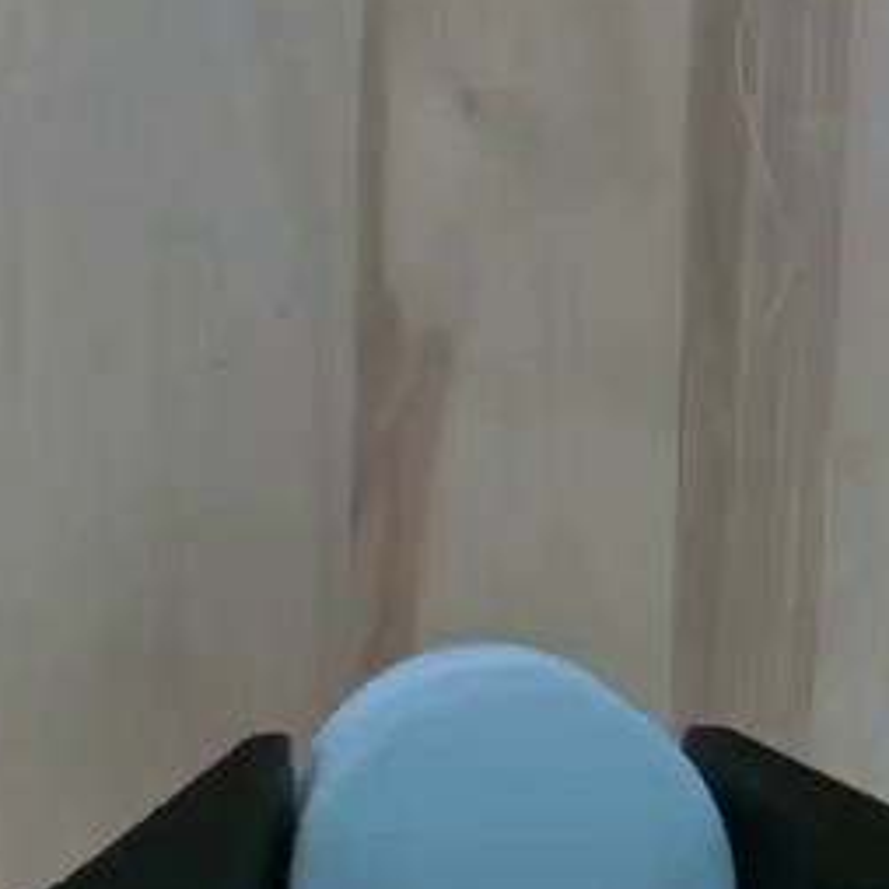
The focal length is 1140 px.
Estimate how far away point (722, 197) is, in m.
0.16
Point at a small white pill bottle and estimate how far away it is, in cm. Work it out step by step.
Position in the image: (512, 880)
Edge pixels: (292, 883), (733, 883)
Size in the image = 733 − 292 = 441 px
Real size ≈ 3.4 cm
Distance = focal length × real size / size in the image = 1140 × 3.4 / 441 = 8.8 cm
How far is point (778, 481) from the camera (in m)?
0.17
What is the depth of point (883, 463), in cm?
16.8
